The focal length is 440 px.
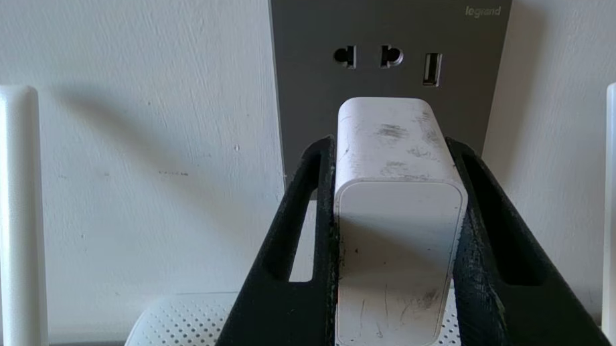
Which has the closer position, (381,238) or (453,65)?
(381,238)

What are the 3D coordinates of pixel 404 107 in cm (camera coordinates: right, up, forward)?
(2.8, 1.9, 12.5)

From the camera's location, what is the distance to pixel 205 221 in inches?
8.98

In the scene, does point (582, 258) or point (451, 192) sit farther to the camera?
point (582, 258)

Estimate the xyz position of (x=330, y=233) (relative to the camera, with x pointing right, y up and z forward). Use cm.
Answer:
(0.5, -1.3, 9.6)

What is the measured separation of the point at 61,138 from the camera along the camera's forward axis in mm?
203

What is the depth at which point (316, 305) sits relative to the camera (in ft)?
0.25

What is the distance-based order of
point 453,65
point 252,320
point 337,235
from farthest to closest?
point 453,65
point 337,235
point 252,320

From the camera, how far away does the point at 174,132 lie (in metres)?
0.20

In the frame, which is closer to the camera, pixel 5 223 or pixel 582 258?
pixel 5 223

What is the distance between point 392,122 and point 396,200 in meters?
0.03

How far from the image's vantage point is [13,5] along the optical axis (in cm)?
17.3

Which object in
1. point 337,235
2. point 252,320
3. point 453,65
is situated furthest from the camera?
point 453,65

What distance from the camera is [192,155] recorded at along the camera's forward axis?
20.7 centimetres

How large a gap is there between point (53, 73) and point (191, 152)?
0.203ft

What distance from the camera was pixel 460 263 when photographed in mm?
98

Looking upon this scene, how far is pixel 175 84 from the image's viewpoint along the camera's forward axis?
190 millimetres

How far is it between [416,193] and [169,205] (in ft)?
0.52

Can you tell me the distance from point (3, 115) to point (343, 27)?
0.14 metres

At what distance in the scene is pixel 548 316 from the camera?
0.234ft

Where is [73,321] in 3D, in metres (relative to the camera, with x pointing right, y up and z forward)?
(-0.133, -0.085, 0.263)

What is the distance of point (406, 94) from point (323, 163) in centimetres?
7.4

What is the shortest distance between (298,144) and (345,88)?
0.03 metres
